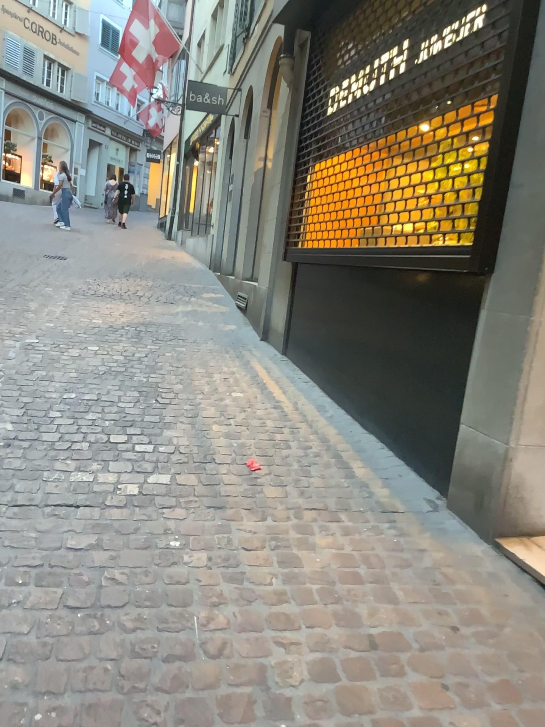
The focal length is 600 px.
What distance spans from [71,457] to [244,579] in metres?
1.15

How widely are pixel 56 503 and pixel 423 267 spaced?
2004 millimetres

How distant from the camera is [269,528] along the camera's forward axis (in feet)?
7.72

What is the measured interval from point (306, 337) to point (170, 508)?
253 centimetres

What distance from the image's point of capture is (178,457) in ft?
9.48

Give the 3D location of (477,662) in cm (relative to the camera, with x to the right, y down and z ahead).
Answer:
(59, 88, 173)

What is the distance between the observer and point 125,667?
1552mm

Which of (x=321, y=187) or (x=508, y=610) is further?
(x=321, y=187)

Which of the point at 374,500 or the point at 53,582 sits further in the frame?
the point at 374,500

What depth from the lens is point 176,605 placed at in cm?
182

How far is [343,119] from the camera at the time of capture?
4.12 metres

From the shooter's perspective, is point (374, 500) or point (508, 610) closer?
point (508, 610)

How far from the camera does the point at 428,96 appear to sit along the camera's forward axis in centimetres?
298

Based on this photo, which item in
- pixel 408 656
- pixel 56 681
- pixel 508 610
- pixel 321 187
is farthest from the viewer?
pixel 321 187

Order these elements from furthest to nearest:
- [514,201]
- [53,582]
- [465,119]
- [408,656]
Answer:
[465,119] > [514,201] > [53,582] > [408,656]

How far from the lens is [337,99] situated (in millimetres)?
4281

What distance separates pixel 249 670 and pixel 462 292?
6.10ft

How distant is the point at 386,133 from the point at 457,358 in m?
1.41

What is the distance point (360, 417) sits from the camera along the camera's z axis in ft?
12.0

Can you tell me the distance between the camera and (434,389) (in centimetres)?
290

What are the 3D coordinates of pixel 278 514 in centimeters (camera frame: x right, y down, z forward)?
(3, 65, 247)

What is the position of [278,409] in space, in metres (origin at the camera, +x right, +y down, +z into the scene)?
(0.04, 0.34, 3.81)

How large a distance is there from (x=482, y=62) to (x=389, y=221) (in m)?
0.91
